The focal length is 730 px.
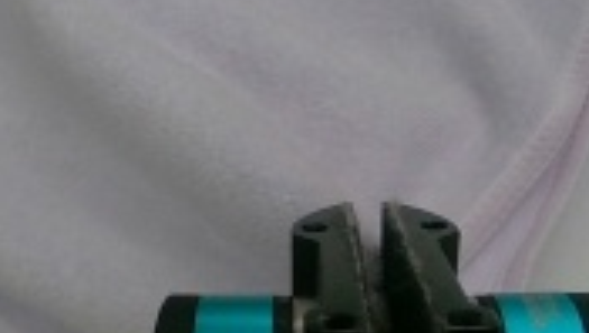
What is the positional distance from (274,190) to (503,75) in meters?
0.06

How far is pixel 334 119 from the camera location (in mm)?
177

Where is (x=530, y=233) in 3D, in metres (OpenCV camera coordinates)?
(0.052, 0.015, 0.161)

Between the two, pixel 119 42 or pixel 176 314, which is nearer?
pixel 176 314

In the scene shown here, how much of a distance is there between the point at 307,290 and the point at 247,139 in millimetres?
73

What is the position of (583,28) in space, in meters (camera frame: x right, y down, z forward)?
(0.070, -0.033, 0.180)

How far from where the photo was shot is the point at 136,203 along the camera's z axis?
171mm

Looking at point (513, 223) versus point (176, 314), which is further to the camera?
point (513, 223)

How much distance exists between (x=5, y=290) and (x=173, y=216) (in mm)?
42

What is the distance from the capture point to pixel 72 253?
0.542 feet

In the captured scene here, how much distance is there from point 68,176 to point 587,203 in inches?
4.83

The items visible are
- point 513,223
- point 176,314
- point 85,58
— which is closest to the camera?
point 176,314

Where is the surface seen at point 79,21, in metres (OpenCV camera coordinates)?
(-0.056, -0.037, 0.194)

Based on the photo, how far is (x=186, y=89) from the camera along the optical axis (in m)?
0.18

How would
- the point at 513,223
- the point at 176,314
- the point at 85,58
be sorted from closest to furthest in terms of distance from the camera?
1. the point at 176,314
2. the point at 513,223
3. the point at 85,58

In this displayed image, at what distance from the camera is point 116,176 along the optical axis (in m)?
0.17

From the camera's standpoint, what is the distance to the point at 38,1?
0.662 feet

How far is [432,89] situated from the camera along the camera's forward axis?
18.1 centimetres

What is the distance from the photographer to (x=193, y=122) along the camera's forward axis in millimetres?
169

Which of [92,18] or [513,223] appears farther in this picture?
[92,18]

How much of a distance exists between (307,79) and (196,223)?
0.05m

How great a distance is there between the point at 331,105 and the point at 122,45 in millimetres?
55

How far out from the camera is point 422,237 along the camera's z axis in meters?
0.10
